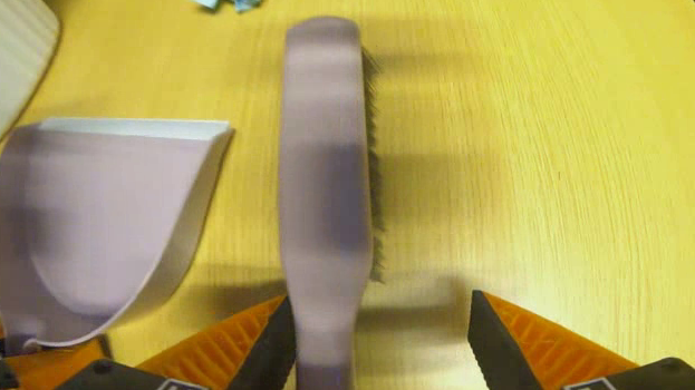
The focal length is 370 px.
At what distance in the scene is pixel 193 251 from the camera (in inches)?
6.96

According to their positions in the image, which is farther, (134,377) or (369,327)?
(369,327)

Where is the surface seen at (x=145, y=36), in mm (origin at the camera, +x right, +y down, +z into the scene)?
(-167, -140, 227)

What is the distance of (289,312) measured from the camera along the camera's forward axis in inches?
5.19

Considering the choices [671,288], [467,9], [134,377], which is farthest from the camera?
[467,9]

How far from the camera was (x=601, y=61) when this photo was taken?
175 millimetres

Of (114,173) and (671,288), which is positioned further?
(114,173)

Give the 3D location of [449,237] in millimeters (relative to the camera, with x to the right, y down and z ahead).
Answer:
(48, 24, 164)

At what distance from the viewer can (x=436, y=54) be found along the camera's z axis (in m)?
0.191

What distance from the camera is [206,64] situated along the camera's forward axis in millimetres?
210

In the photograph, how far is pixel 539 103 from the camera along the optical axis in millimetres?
175

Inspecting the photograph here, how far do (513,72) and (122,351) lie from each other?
30.7 cm

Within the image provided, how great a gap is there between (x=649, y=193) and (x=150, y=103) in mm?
323

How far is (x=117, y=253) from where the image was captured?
0.183 metres

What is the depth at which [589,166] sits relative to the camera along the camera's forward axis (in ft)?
0.531

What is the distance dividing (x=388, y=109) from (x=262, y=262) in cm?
11.2

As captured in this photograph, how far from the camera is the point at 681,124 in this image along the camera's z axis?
0.156 metres

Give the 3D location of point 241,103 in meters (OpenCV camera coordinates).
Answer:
(-0.063, -0.060, 0.198)

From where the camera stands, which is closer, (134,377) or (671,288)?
(134,377)

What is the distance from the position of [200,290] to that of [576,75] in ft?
0.856

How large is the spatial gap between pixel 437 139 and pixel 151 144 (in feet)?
0.566

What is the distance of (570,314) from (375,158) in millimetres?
138

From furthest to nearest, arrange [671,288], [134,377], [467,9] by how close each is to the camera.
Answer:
[467,9], [671,288], [134,377]
